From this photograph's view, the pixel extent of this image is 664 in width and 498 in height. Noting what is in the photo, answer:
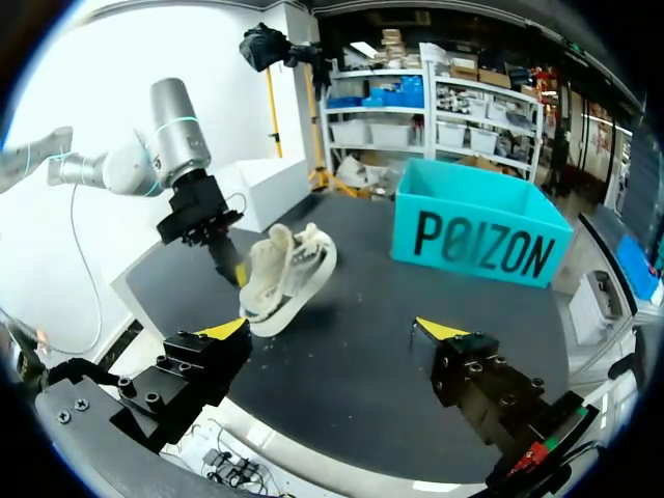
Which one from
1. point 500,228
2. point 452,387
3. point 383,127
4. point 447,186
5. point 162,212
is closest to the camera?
point 452,387

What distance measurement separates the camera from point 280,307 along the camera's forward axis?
339mm

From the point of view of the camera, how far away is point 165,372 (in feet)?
0.161

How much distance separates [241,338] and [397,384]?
25.5cm

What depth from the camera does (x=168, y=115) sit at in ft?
0.689

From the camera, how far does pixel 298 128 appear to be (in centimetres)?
211.4

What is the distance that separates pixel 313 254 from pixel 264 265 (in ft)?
0.312

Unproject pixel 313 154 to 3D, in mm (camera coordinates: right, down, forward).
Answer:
(-247, -1091, 2432)

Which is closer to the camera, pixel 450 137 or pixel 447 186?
pixel 447 186

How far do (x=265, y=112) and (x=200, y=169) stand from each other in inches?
74.18

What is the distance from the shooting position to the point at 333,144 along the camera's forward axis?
2.390 m

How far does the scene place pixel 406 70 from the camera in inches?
60.74

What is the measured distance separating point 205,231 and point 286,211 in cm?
43.8

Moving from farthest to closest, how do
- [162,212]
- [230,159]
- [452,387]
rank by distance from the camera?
[230,159], [162,212], [452,387]

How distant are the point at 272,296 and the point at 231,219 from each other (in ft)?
0.446

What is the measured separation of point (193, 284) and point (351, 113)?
248.9 cm

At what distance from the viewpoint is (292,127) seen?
208.3cm

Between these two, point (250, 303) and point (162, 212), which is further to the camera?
point (162, 212)

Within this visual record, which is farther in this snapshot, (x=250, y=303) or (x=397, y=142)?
(x=397, y=142)

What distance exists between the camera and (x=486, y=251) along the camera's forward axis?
0.356m

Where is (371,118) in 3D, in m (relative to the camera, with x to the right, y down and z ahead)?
(0.417, -1.434, 2.149)

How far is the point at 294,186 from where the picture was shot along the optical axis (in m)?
0.719

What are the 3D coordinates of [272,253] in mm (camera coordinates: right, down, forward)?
(-104, 12, 357)
